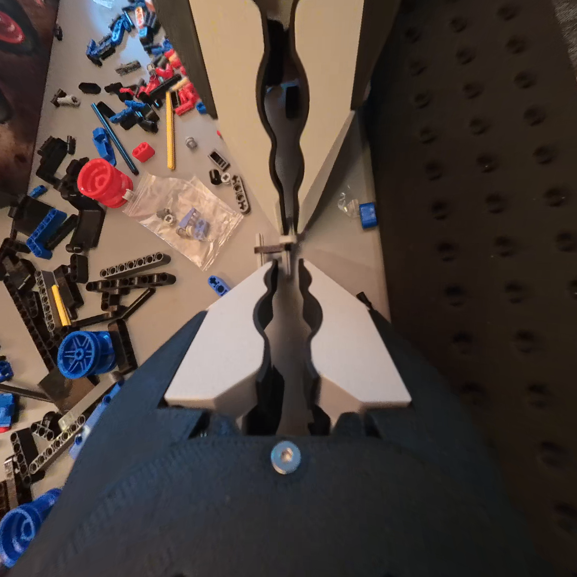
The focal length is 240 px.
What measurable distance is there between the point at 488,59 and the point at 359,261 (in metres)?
0.123

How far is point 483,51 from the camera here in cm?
12.9

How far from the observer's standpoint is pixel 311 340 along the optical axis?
0.081m

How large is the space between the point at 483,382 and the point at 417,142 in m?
0.123

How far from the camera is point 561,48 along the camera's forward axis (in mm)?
121

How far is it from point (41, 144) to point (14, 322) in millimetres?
169

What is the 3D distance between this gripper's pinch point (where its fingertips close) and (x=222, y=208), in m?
0.063

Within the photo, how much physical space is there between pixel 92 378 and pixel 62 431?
0.037m

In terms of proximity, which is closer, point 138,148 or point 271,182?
point 271,182

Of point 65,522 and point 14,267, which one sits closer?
point 65,522

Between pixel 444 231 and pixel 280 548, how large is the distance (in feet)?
0.435

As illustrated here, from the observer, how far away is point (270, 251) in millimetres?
153

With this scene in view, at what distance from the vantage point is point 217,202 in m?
0.169

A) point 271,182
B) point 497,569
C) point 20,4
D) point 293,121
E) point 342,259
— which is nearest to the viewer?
point 497,569

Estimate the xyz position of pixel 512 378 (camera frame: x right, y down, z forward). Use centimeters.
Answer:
(9.6, 3.8, 10.3)

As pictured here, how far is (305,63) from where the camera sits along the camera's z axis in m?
0.096

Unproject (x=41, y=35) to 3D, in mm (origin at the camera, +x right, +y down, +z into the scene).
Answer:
(-250, -256, 245)

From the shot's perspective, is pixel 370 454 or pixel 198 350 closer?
pixel 370 454

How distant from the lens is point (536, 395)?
0.330ft

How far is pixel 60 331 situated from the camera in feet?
0.588

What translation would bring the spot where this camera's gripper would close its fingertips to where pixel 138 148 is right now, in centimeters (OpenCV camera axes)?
(-11.9, -9.6, 4.0)

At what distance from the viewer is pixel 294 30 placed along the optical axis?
9.1cm

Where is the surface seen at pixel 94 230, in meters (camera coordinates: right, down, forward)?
(-0.156, -0.047, 0.194)

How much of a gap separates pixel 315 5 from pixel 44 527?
0.160 m

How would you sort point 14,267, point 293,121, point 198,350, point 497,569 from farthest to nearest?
point 14,267 → point 293,121 → point 198,350 → point 497,569

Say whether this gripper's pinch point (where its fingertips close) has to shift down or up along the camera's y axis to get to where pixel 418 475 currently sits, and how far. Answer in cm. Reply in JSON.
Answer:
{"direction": "down", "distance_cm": 5.1}

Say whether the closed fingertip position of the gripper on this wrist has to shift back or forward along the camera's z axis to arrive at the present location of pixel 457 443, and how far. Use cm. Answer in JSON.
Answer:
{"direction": "back", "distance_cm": 9.7}
